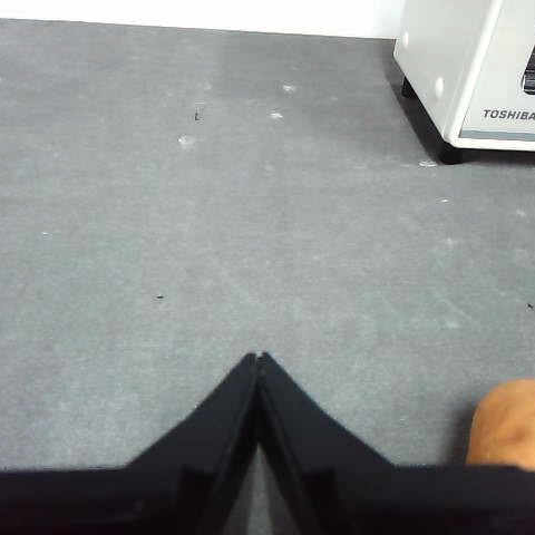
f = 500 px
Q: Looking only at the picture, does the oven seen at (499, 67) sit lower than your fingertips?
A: no
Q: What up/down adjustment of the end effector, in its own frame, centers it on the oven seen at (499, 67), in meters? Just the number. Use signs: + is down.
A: -0.078
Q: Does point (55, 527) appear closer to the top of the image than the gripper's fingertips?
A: no
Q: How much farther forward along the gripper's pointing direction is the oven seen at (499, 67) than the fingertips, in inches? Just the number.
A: 11.2
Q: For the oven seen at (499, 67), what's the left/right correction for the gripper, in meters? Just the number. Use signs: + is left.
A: -0.172
